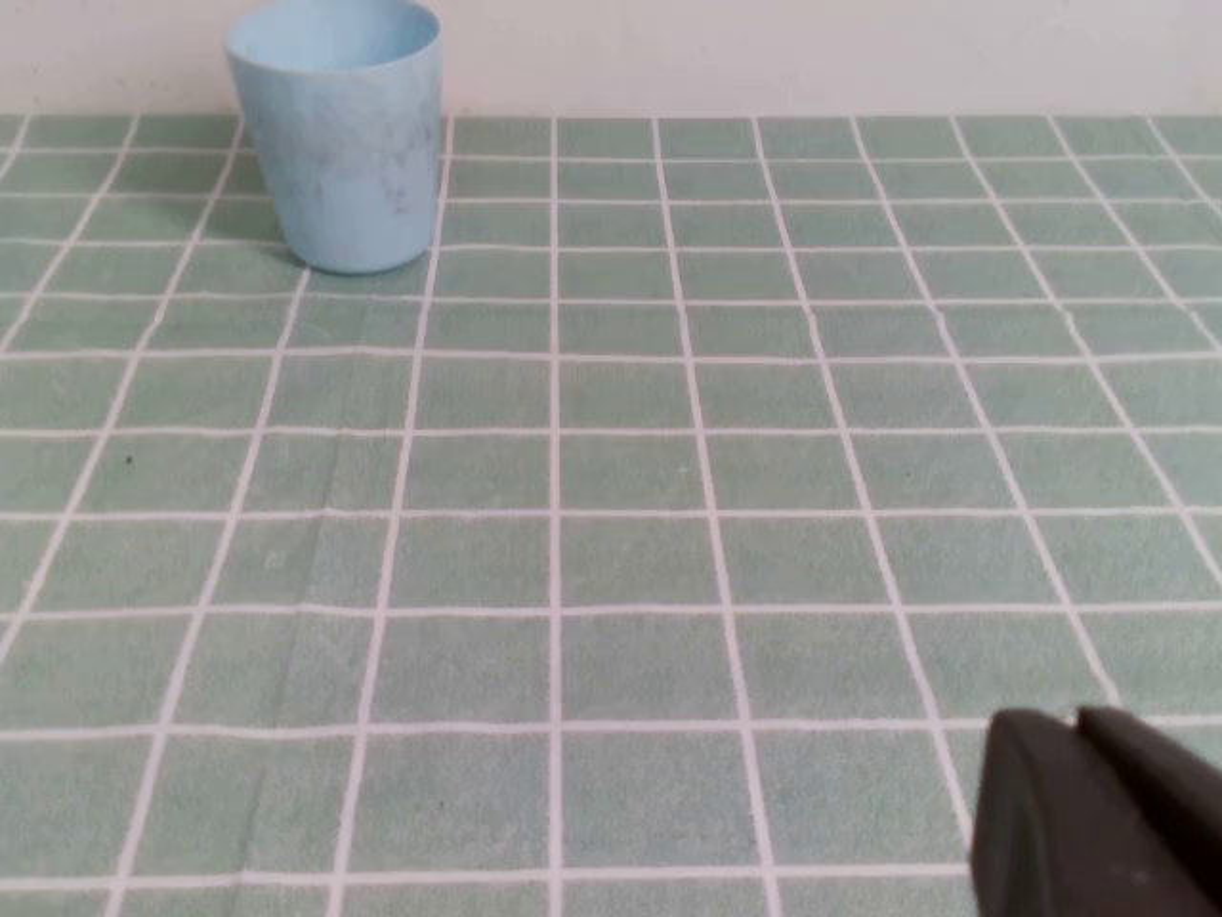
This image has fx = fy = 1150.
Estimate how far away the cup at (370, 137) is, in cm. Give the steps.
True size: about 7.0 cm
Opposite edges: (251, 137), (442, 137)
Size in the image = 442 - 251 = 191 px
Depth = focal length * true size / size in the image = 1150 * 7.0 / 191 = 42.1 cm
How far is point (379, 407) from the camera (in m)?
0.390
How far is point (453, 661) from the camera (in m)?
0.309
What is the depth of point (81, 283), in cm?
44.0
